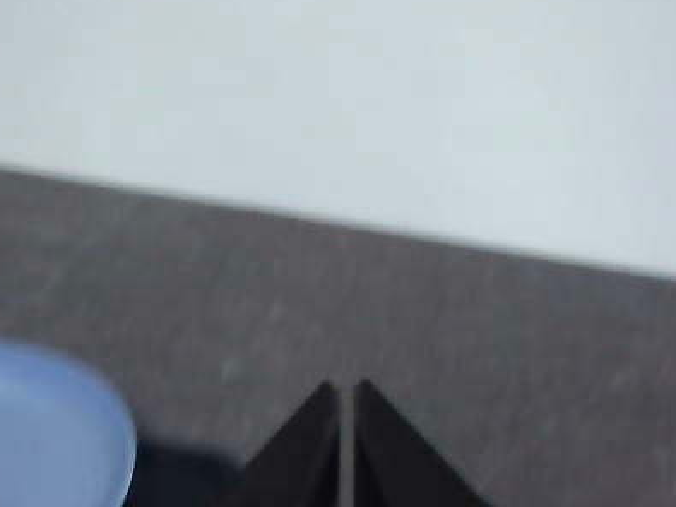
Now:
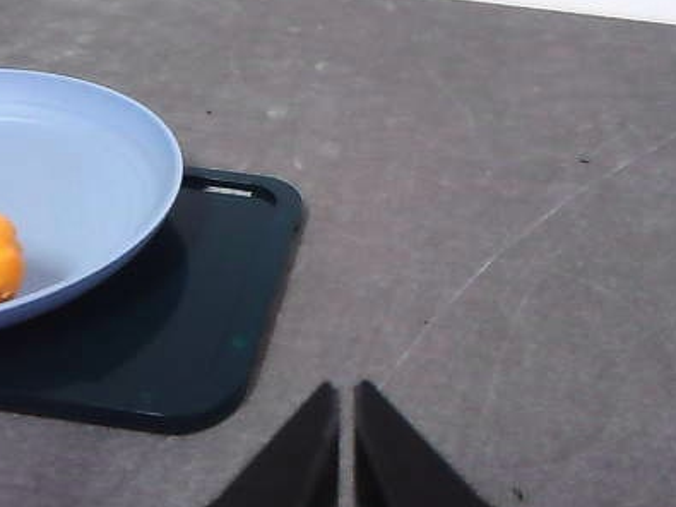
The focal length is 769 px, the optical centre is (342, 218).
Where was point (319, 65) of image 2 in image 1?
[273, 312]
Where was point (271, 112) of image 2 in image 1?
[225, 366]
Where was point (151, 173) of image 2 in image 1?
[107, 457]
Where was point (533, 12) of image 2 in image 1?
[473, 249]
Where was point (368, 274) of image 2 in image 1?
out of view
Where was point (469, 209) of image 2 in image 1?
hidden
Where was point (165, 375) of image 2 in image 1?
out of view
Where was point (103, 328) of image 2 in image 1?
out of view
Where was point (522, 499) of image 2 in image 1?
out of view
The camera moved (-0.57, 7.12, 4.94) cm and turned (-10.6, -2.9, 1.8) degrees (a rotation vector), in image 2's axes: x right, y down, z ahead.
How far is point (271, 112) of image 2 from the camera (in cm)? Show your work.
Same point in image 1: (225, 366)
Lens distortion: small
Corrected for the turn = (225, 366) rotated by (10.6, 2.9, -1.8) degrees = (269, 224)
Parallax in y = 224 − 112 = 112 px
Pixels from centre = 224 − 218 = 6 px
Depth = (focal length × move down − pixels from centre × move ahead) ÷ parallax = (769 × 7.12 − 6 × 4.94) ÷ 112 = (5475.28 − 29.64) ÷ 112 = 5445.64 ÷ 112 = 48.6 cm
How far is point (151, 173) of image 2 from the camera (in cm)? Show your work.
Same point in image 1: (107, 457)
Lens distortion: small
Corrected for the turn = (107, 457) rotated by (10.6, 2.9, -1.8) degrees = (162, 312)
Parallax in y = 312 − 173 = 139 px
Pixels from centre = 312 − 218 = 94 px
Depth = (focal length × move down − pixels from centre × move ahead) ÷ parallax = (769 × 7.12 − 94 × 4.94) ÷ 139 = (5475.28 − 464.36) ÷ 139 = 5010.92 ÷ 139 = 36.0 cm
